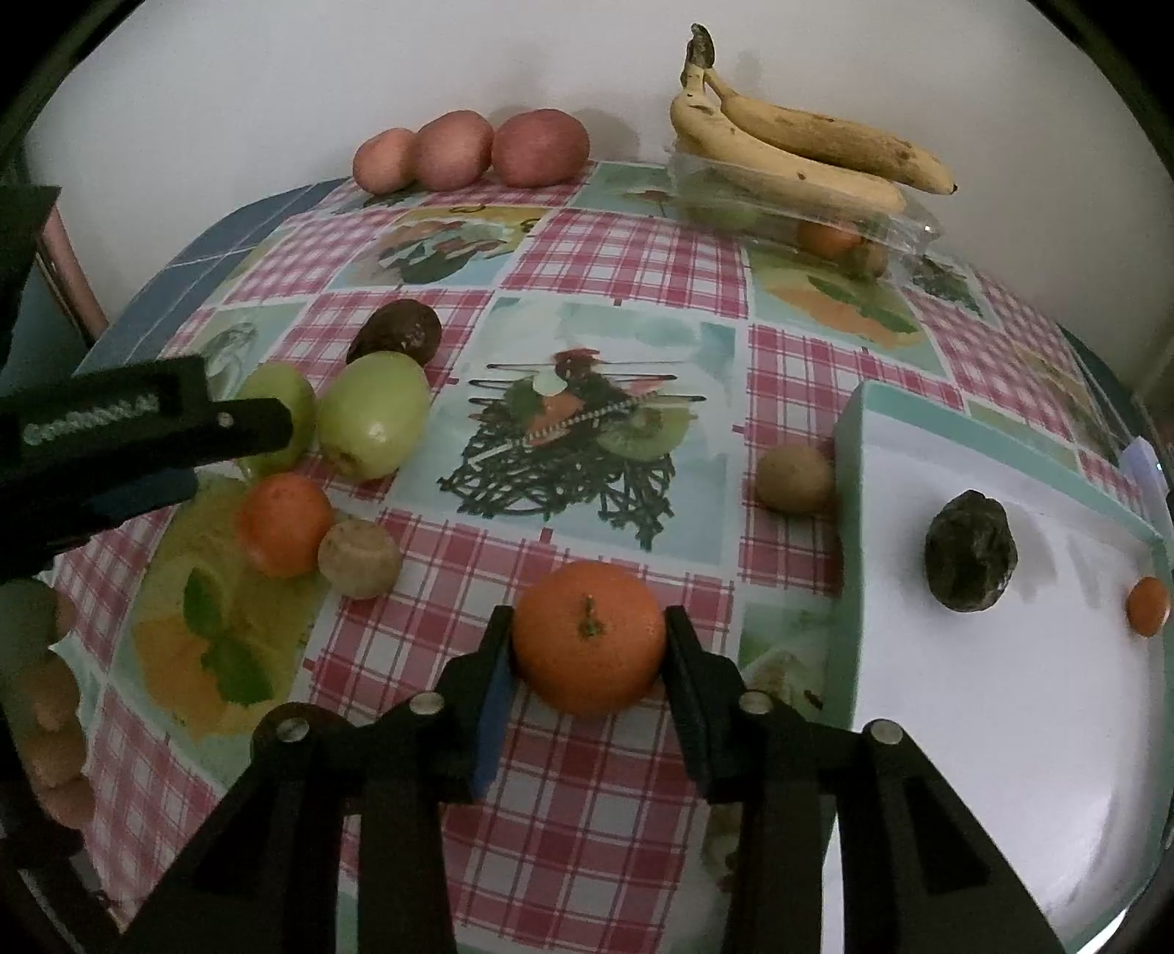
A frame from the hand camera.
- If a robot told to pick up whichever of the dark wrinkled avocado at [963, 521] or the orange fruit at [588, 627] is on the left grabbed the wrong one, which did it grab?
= the dark wrinkled avocado
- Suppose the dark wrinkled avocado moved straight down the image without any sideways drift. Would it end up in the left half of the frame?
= no
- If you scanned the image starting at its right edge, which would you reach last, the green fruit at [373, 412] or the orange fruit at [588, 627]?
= the green fruit
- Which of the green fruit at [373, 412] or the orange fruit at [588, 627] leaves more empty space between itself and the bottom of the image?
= the green fruit
